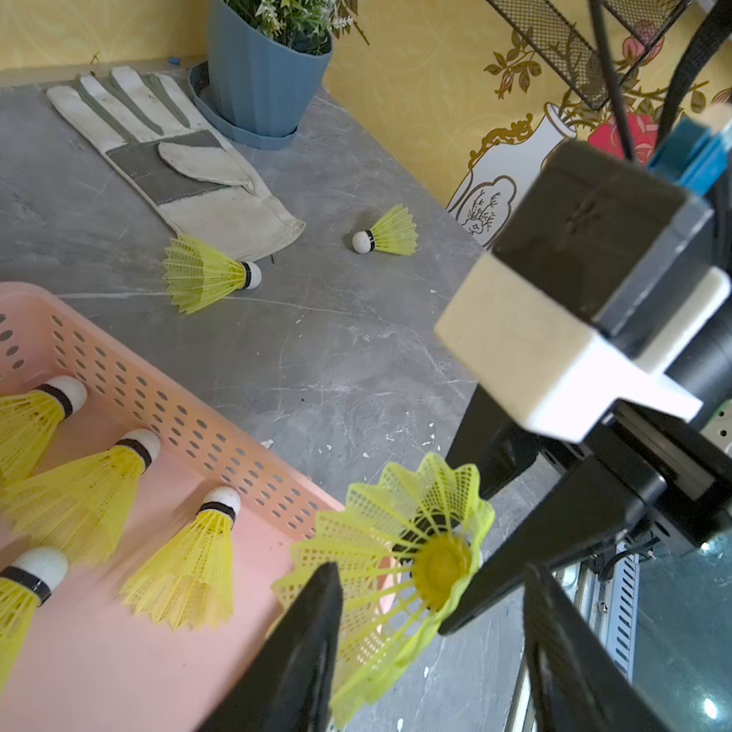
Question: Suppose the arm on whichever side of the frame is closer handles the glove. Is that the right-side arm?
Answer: no

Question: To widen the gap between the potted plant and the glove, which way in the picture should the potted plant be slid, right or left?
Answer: right

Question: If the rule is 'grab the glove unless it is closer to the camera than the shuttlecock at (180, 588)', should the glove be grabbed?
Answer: yes

